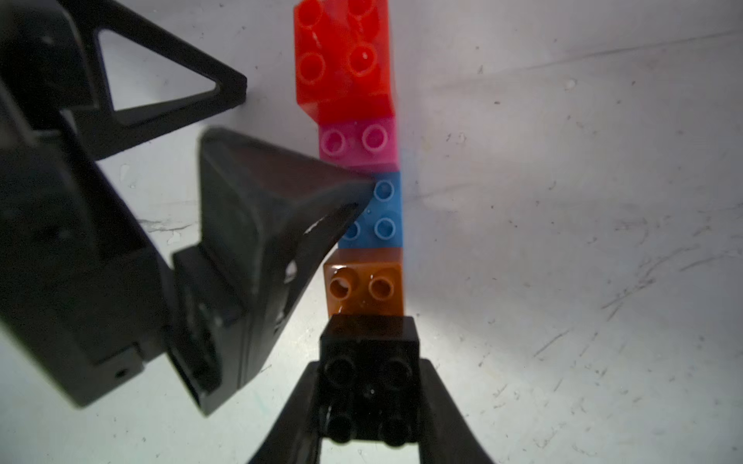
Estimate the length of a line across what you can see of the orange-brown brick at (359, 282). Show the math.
True span ≈ 3.0 cm
Endpoints: (325, 283), (402, 281)
Apparent span = sqrt((402 - 325)^2 + (283 - 281)^2) = 77 px
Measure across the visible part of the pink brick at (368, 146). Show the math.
True span ≈ 3.0 cm
Endpoints: (319, 151), (396, 144)
Apparent span = sqrt((396 - 319)^2 + (151 - 144)^2) = 77 px
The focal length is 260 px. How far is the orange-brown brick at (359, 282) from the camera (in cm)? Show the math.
Depth = focal length * true span / apparent span = 260 * 3.0 / 77 = 10.1 cm
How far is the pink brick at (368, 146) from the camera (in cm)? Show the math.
Depth = focal length * true span / apparent span = 260 * 3.0 / 77 = 10.1 cm
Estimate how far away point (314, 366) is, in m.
0.089
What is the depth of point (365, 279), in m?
0.100
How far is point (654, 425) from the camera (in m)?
0.121
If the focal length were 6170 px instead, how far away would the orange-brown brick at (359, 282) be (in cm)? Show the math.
Depth = focal length * true span / apparent span = 6170 * 3.0 / 77 = 240.4 cm
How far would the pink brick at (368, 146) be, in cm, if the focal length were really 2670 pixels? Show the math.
Depth = focal length * true span / apparent span = 2670 * 3.0 / 77 = 104.0 cm
